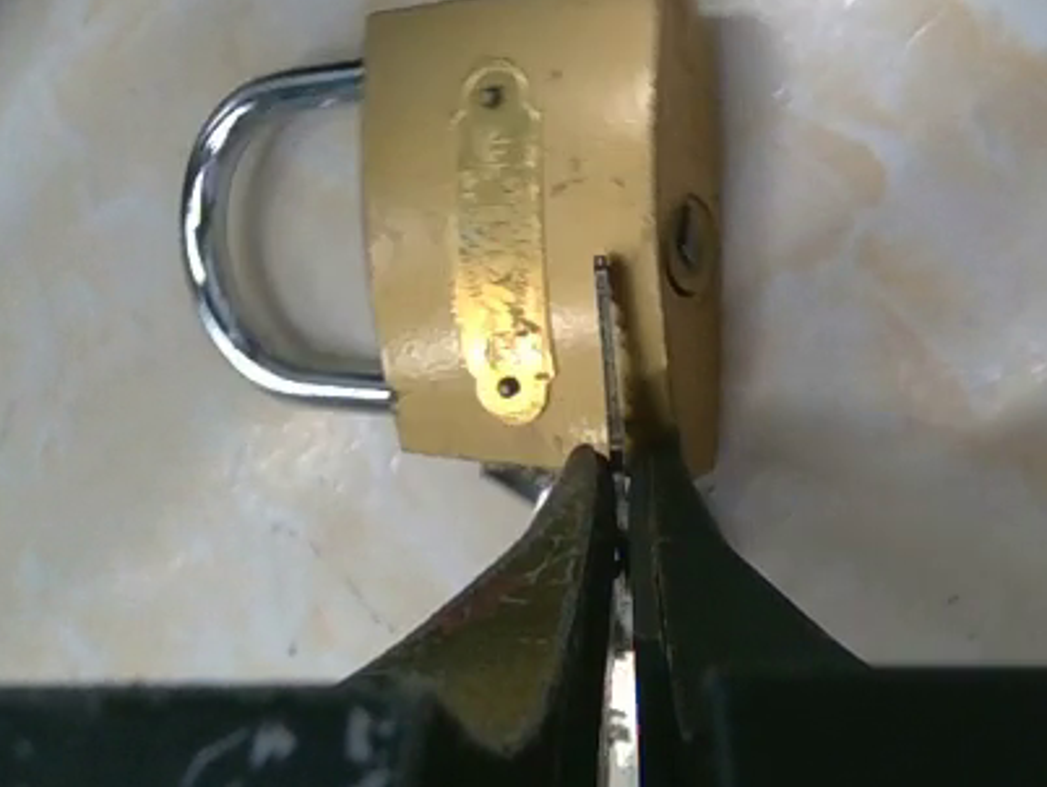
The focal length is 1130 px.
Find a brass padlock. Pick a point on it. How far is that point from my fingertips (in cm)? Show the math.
Where the fingertips would meet: pixel (637, 471), depth: about 14.9 cm
Brass padlock: pixel (532, 92), depth: about 14.8 cm
Forward = object depth - fingertip depth = 14.8 - 14.9 = -0.1 cm
Right of the fingertips: about -1.4 cm
Down from the fingertips: about -5.0 cm
Distance = sqrt(forward^2 + right^2 + down^2) = sqrt((-0.1)^2 + (-1.4)^2 + (-5.0)^2) = 5.2 cm
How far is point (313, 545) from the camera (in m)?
0.197
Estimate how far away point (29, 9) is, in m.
0.236
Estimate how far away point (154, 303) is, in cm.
21.7
